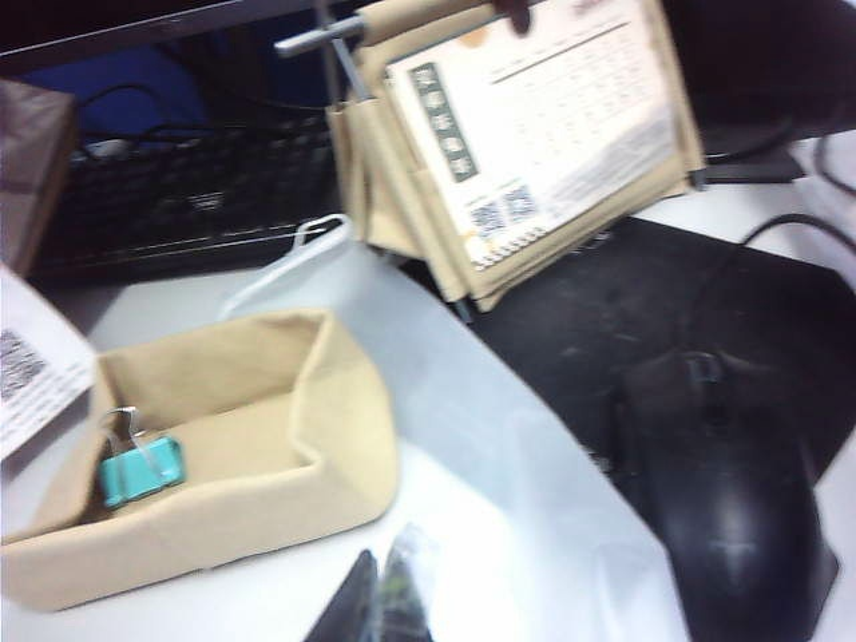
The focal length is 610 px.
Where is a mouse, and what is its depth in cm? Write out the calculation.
Location: (712, 462)
Edges: (642, 517), (816, 477)
Apparent size = √((816 − 642)² + (517 − 477)²) = 179 px
Real size ≈ 5.4 cm
Depth = focal length × real size / apparent size = 610 × 5.4 / 179 = 18.4 cm
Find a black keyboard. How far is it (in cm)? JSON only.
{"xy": [221, 199], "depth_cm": 43.2}
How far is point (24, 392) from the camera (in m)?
0.296
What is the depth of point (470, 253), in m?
0.321
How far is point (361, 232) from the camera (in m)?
0.352
